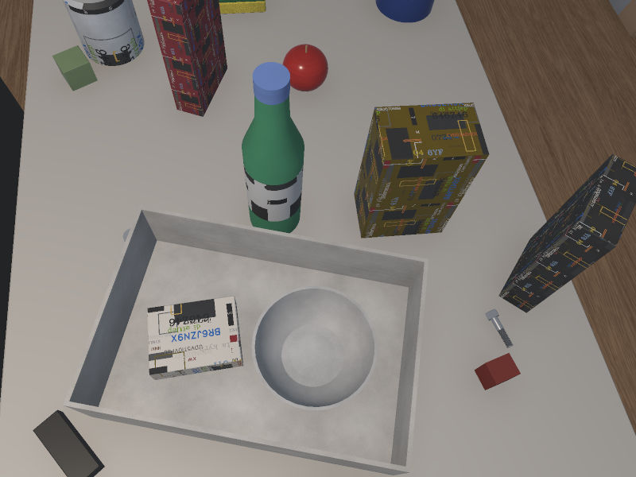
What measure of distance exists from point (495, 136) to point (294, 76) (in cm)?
27.9

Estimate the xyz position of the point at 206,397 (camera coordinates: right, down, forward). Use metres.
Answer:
(-0.112, 0.159, 0.522)

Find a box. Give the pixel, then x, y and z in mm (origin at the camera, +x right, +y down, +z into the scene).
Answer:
(574, 235), at (221, -2, 447)

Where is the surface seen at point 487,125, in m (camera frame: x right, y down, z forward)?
(0.230, -0.153, 0.702)

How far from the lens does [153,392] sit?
0.520 m

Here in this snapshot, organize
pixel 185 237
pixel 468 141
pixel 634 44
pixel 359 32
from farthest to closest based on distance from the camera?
pixel 634 44 → pixel 359 32 → pixel 185 237 → pixel 468 141

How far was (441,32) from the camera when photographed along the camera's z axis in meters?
0.775

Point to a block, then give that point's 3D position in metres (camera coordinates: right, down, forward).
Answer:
(67, 447), at (-0.232, 0.194, 0.482)

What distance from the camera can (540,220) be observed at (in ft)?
2.102

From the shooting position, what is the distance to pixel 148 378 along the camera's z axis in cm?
52.6

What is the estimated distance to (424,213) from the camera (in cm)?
57.4

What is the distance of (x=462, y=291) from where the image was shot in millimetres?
593

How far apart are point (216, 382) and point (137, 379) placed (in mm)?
80

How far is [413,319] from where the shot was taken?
527 millimetres

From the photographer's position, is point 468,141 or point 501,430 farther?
point 501,430

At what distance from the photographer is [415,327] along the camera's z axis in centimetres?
50.8

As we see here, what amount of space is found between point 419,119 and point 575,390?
13.06 inches

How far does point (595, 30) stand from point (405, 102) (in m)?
1.370
